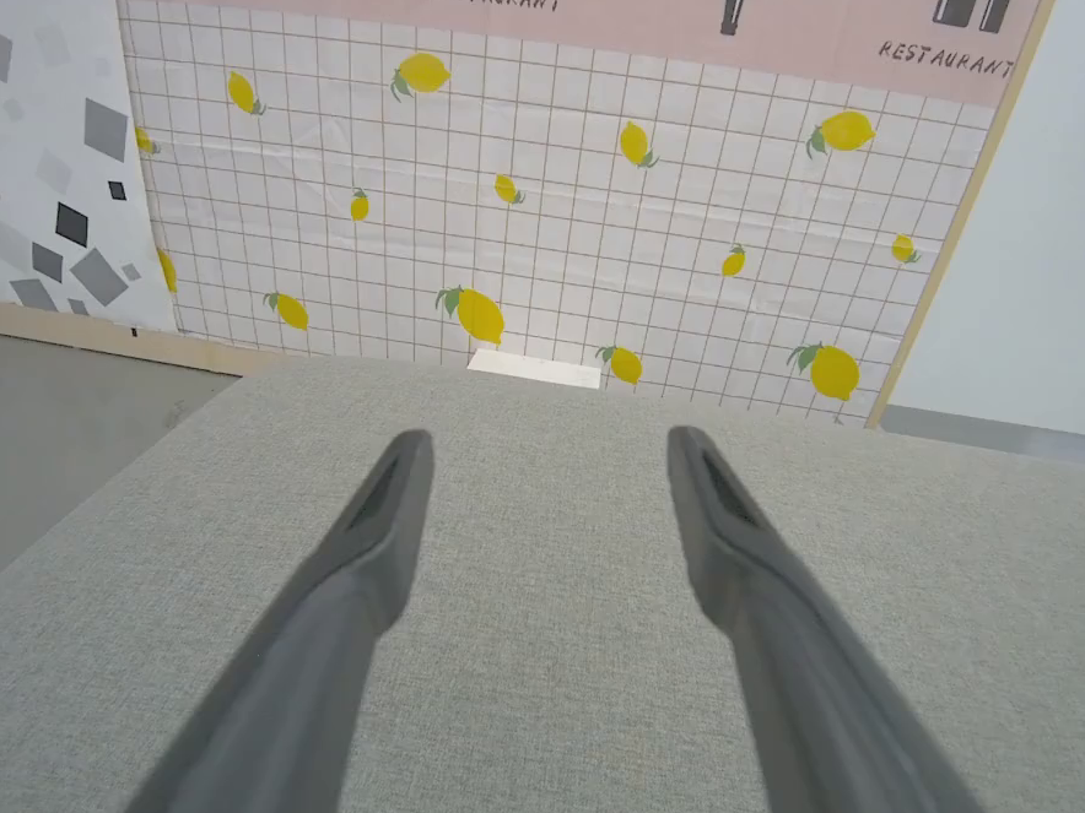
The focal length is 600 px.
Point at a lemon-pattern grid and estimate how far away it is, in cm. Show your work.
Location: (721, 253)
Edges: (142, 162), (933, 264)
Size in pixels = sqrt((933 - 142)^2 + (264 - 162)^2) = 798 px
True size ≈ 126.5 cm
Depth = focal length * true size / size in pixels = 600 * 126.5 / 798 = 95.1 cm
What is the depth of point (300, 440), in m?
0.406
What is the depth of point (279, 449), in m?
0.395
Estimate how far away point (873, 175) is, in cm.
83.5
